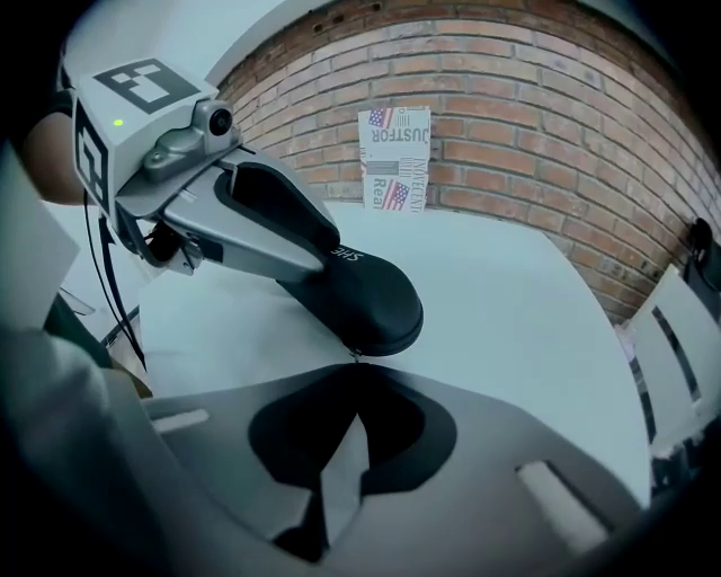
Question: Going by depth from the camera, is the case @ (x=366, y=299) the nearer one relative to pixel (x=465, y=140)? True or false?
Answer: True

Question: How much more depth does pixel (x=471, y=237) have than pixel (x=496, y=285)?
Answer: 10.8 cm

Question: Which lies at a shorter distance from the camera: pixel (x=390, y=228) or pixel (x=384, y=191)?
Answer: Pixel (x=390, y=228)

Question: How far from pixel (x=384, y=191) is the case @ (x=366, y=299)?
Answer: 40.5 cm

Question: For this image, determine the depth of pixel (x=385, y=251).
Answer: 26.3 cm

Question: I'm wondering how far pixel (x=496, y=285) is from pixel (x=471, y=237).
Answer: 14.9 cm

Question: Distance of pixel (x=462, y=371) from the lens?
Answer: 11.2 cm

